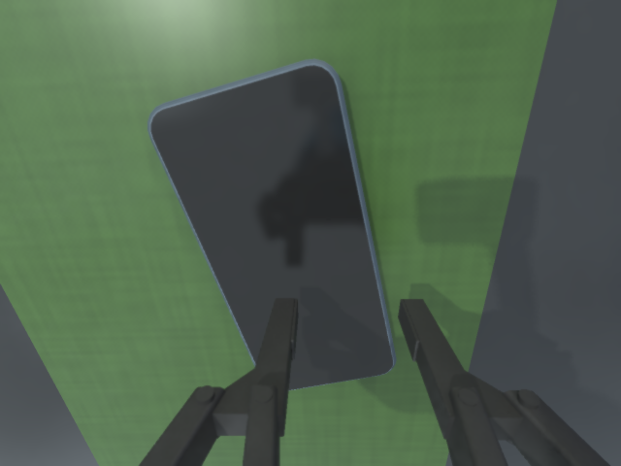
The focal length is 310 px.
[request] Along the approach vector, what's the offset from the TCP to the phone, in cm? Round it. Leave out the unit.
[reply] 2
[request] How far in front of the tool tip does pixel (534,386) sit along the tool axis, ignoring sideways offset, in cm? Round it. Leave out the unit.
[reply] 3
[request] Pixel (534,386) is on the left or the right of the end effector?
[reply] right
[request] How far are you from pixel (179,376)? Measure from the fingertips. [cm] Round it. Leave out the unit.
[reply] 12
[request] How far does the arm still need to advance before the fingertips are even with pixel (604,277), in cm? Round it. Leave out the unit.
[reply] 3
[request] Tell me whether the phone is above or below the gripper axis in the wrist view, and how far. [cm] Round it. Leave out the unit. Use signs: + is down.
[reply] -3
[request] By how much, and which way, is the phone off to the side of the gripper, in cm? Round it. Leave out the unit. Count right as positive.
[reply] -3
[request] I'd like to know the vertical offset, gripper frame, from my fingers' line to pixel (534,386). [cm] Round it. Leave out the unit. Positive means down.
[reply] 8
